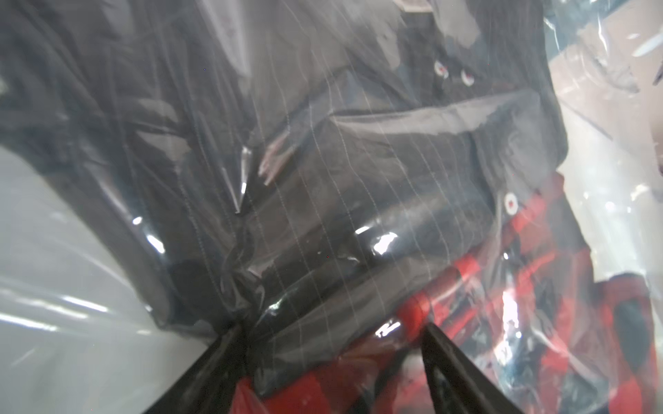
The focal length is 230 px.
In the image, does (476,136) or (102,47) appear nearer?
(102,47)

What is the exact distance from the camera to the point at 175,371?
3.33 inches

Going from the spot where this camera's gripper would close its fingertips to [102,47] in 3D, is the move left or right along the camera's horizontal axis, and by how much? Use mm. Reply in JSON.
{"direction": "left", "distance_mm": 70}

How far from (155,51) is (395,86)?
94 millimetres

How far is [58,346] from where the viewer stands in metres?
0.073

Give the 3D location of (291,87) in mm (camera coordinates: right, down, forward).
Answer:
(-15, -41, 88)

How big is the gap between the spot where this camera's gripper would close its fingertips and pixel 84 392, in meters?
0.082

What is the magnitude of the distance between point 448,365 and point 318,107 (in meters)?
0.095

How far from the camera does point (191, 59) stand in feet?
0.257

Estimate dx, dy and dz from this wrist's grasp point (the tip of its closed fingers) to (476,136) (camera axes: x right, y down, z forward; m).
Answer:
(0.076, -0.082, 0.025)

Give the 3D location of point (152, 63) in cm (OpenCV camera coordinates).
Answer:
(-5.8, -4.3, 7.6)

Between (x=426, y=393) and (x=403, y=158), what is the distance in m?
0.093

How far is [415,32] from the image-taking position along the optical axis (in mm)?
120

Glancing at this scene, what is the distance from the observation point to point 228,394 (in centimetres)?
8.4

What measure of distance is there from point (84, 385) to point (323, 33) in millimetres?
145

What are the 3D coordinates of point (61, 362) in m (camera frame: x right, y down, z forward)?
(-0.084, 0.047, 0.073)

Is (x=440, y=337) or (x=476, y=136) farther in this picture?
(x=476, y=136)

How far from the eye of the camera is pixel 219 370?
0.075 meters

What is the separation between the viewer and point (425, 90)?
4.57 inches

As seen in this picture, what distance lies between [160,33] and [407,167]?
3.94 inches

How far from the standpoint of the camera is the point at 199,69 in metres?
0.078

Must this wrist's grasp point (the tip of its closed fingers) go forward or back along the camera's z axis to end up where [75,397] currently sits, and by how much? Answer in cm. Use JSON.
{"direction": "back", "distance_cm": 2.1}

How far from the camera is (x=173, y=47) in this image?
0.253 feet
